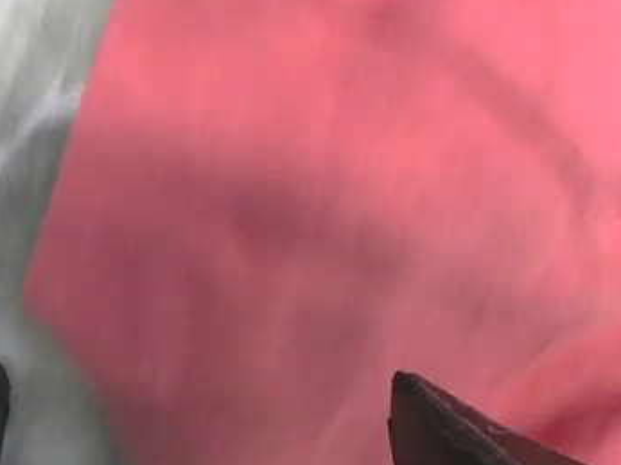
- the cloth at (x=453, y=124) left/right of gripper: right
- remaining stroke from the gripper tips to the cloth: 0.058 meters
